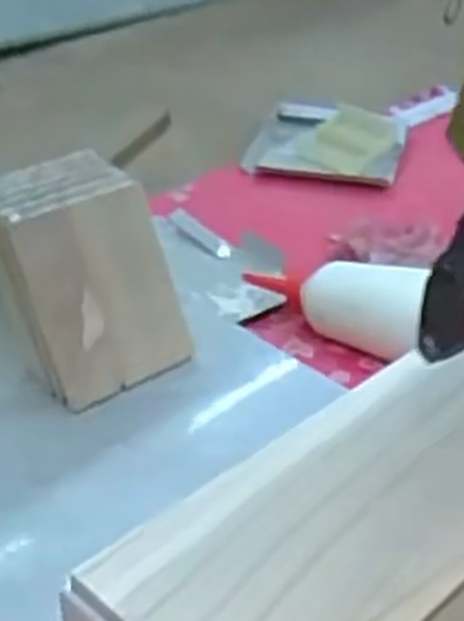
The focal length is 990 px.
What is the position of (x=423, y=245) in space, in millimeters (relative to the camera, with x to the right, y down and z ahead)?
(135, -46, 700)

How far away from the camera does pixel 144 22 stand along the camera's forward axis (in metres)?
1.210

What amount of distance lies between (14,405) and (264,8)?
0.844 meters

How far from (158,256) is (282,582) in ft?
1.092

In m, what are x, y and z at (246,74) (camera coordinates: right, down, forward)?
(0.016, -0.257, 1.108)

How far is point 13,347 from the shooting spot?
2.007ft

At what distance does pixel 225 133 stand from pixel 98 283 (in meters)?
0.439

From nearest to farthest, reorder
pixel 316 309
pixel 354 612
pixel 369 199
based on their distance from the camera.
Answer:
pixel 354 612
pixel 316 309
pixel 369 199

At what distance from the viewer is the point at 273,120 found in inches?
38.45

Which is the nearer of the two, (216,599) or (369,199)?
(216,599)

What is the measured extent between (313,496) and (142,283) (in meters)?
0.287

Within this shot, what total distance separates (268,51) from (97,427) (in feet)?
2.410

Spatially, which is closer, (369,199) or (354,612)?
(354,612)

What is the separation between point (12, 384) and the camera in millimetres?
592

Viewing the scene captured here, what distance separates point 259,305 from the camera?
0.711 meters

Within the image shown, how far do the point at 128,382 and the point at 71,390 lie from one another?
0.115 ft

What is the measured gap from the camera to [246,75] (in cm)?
110.1

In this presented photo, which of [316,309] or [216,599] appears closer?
[216,599]

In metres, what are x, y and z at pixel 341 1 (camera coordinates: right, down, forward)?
(0.142, -0.395, 1.301)

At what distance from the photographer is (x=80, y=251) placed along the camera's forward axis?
0.574 metres

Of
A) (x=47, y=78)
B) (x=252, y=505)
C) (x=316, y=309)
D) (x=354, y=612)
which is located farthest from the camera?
(x=47, y=78)

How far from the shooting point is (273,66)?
1.135m

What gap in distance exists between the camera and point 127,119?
0.983m
